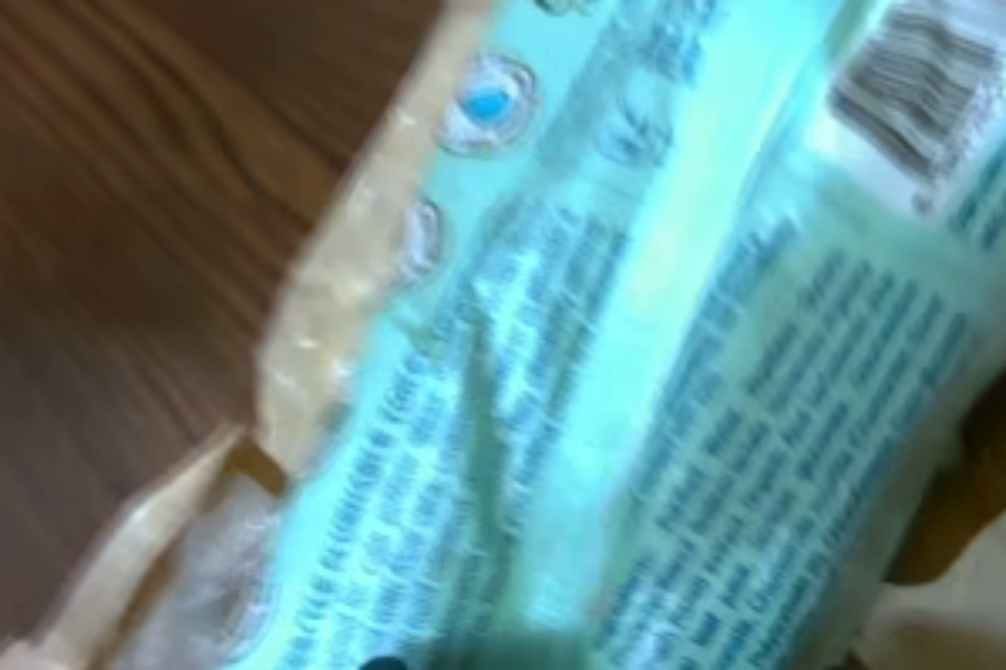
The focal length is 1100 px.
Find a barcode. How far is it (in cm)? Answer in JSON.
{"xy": [926, 79], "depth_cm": 9.9}
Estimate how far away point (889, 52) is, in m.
0.100
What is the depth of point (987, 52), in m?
0.098
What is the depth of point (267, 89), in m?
0.197
